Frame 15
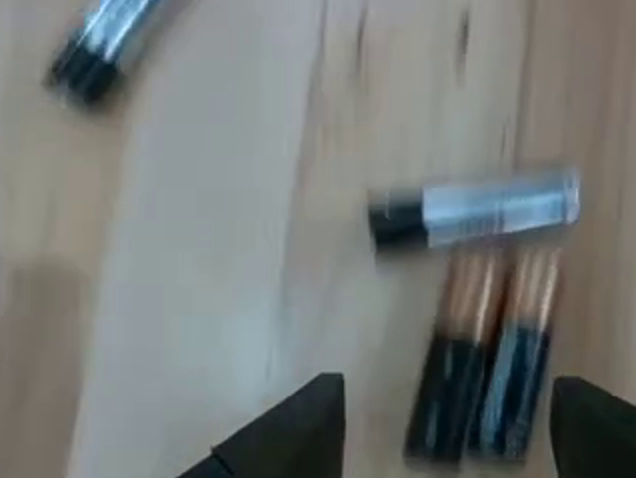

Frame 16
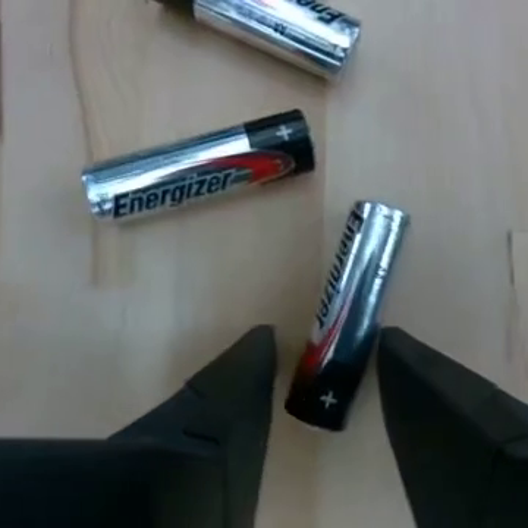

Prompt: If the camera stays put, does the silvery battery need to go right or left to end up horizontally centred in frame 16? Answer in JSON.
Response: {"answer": "left"}

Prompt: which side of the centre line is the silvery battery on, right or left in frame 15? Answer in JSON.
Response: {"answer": "right"}

